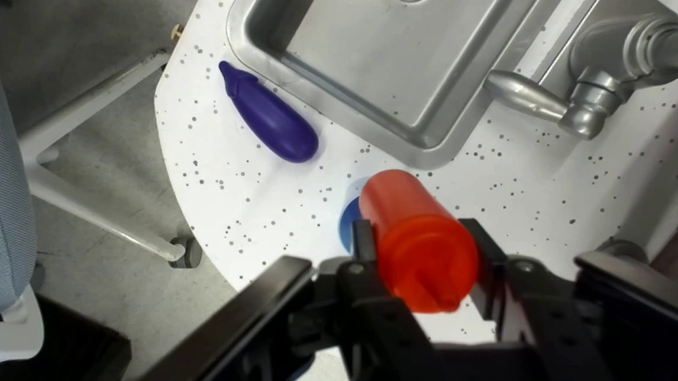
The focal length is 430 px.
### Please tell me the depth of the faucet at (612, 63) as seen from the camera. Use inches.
9.5 inches

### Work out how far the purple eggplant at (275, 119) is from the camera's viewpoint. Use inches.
11.3 inches

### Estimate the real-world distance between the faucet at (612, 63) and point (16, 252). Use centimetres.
57.3 centimetres

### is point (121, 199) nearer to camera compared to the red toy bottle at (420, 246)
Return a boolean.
false

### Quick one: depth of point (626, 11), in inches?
10.3 inches

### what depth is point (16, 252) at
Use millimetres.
477 millimetres

